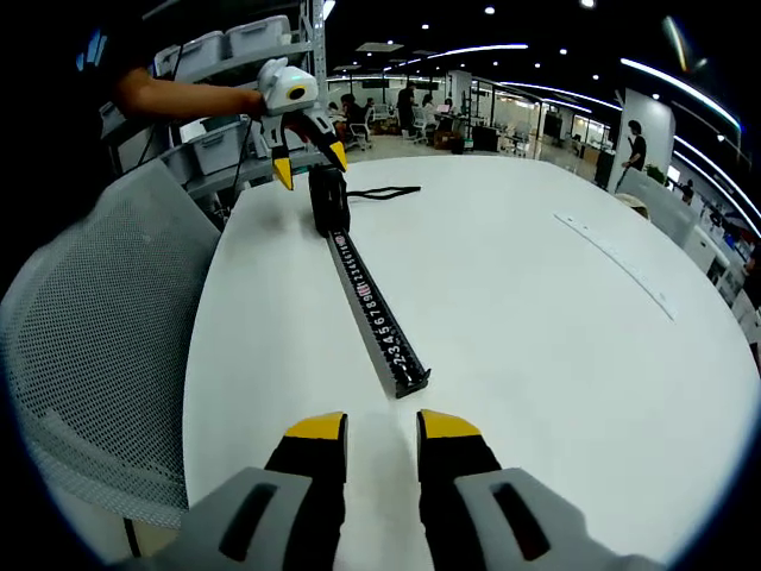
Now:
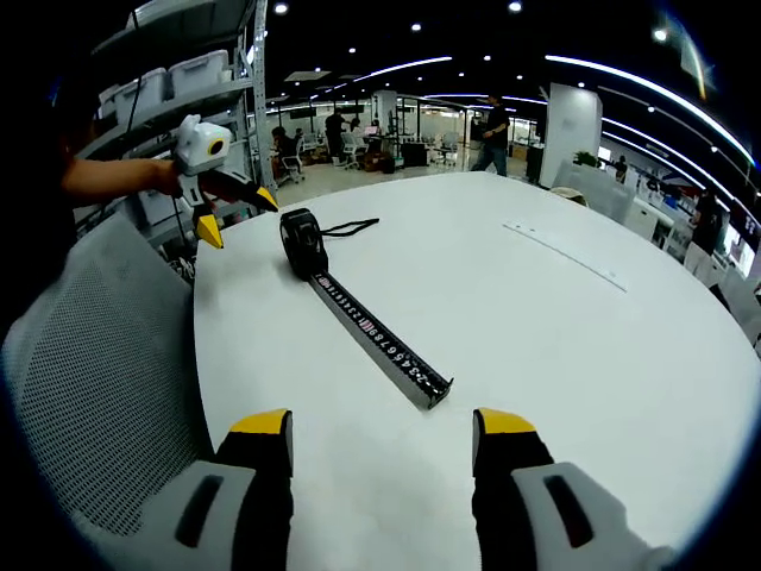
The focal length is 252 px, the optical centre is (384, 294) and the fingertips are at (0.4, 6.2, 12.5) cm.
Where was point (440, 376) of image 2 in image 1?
[419, 362]
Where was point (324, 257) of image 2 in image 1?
[346, 215]
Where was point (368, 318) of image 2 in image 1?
[367, 282]
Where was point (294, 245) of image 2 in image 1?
[318, 199]
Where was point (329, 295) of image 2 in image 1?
[340, 254]
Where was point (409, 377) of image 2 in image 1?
[385, 356]
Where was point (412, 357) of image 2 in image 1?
[397, 333]
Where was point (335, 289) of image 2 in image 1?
[347, 249]
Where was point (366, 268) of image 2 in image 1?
[390, 233]
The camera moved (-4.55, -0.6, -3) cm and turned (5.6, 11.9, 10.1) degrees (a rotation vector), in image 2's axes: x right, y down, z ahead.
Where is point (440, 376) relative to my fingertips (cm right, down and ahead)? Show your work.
Match in image 1: (419, 362)
Lens distortion: small
Corrected for the turn = (419, 362) rotated by (-5.6, -11.9, -10.1) degrees = (381, 385)
Parallax in x = 381 - 440 = -59 px
Pixels from centre = 381 - 384 = -3 px
Depth = (focal length * move right - pixels from centre * move ahead) / parallax = (252 * (-4.55) - (-3) * (-3)) / (-59) = (-1146.6 - 9) / (-59) = -1155.6 / (-59) = 19.6 cm
Right of the camera ≈ 4.6 cm
Down from the camera ≈ 6.8 cm
Offset = (right, down, depth) - fingertips = (4.6, 6.8, 19.6) - (0.4, 6.2, 12.5) = (4.2, 0.6, 7.1) cm
Is that point where the fingertips would close? no
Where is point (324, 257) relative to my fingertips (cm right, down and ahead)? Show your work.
Match in image 1: (346, 215)
Lens distortion: small
Corrected for the turn = (346, 215) rotated by (-5.6, -11.9, -10.1) degrees = (280, 250)
Parallax in x = 280 - 324 = -44 px
Pixels from centre = 280 - 384 = -104 px
Depth = (focal length * move right - pixels from centre * move ahead) / parallax = (252 * (-4.55) - (-104) * (-3)) / (-44) = (-1146.6 - 312) / (-44) = -1458.6 / (-44) = 33.1 cm
Right of the camera ≈ -8.3 cm
Down from the camera ≈ -5.0 cm
Offset = (right, down, depth) - fingertips = (-8.3, -5.0, 33.1) - (0.4, 6.2, 12.5) = (-8.7, -11.2, 20.6) cm
Is that point where the fingertips would close? no
